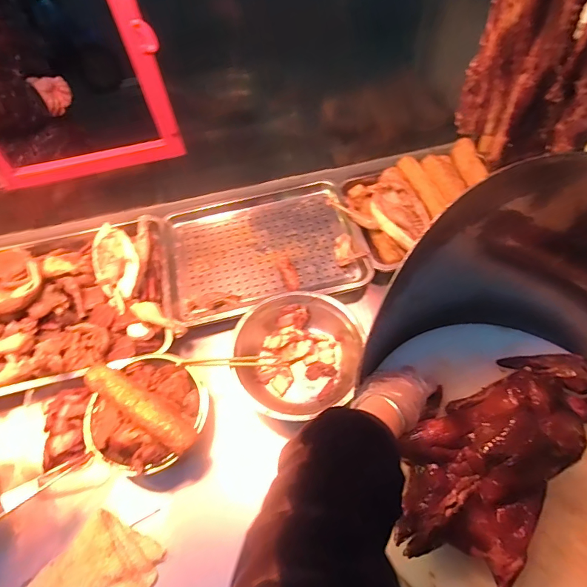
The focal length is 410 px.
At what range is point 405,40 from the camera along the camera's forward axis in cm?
115.3

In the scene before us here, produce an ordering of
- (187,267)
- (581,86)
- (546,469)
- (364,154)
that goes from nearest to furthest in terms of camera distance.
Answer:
1. (581,86)
2. (546,469)
3. (187,267)
4. (364,154)

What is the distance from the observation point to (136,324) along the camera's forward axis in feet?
2.443

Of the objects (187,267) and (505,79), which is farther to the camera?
(187,267)

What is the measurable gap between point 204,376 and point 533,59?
2.727ft

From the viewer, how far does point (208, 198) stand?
94.8 centimetres

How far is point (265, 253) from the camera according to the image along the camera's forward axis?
851 millimetres

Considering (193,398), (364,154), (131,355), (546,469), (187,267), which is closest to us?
(546,469)

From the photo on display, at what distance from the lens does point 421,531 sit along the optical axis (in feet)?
1.558

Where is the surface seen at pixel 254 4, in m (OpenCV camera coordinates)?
(-0.123, -0.925, 1.317)

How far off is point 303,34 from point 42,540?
1.458m

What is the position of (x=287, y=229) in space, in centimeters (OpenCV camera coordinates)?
(-1.4, -13.7, 88.0)

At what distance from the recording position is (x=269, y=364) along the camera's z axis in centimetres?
72.1

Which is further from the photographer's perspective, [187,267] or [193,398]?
[187,267]

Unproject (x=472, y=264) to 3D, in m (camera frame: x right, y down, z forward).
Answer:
(0.279, -0.046, 0.641)

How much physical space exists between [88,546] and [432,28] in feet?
4.381

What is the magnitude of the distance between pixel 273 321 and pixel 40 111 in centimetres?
91.3

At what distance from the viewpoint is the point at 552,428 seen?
1.674 ft

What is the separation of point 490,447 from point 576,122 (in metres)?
0.369

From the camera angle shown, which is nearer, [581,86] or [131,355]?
[581,86]

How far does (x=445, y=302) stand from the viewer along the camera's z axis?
0.669m

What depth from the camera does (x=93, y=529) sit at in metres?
0.588

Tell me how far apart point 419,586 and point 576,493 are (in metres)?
0.251
